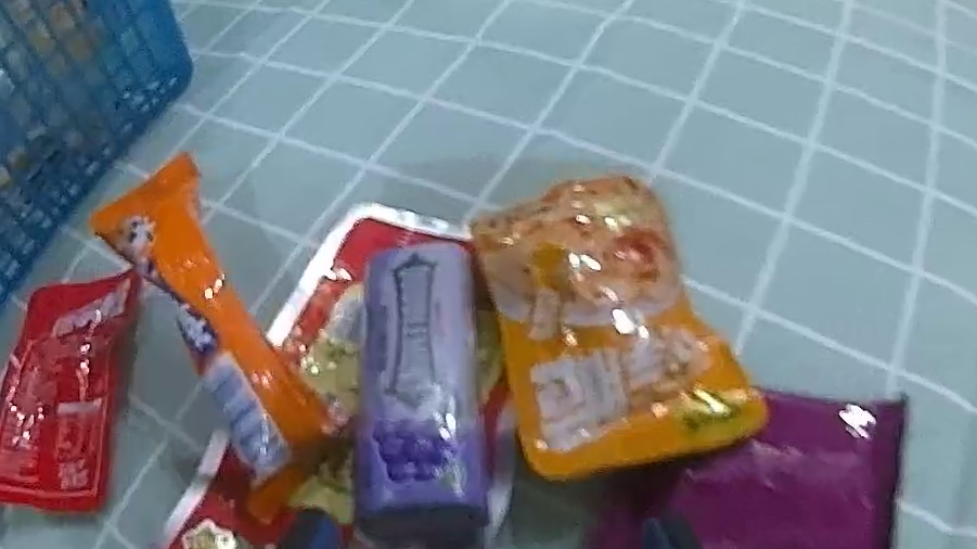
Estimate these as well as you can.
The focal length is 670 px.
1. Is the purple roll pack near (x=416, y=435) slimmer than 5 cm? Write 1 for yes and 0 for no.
1
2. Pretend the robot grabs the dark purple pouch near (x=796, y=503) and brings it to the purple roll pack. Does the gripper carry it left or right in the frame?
left
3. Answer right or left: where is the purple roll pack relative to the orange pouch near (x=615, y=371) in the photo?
left
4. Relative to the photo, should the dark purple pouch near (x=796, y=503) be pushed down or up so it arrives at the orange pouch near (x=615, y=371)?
up
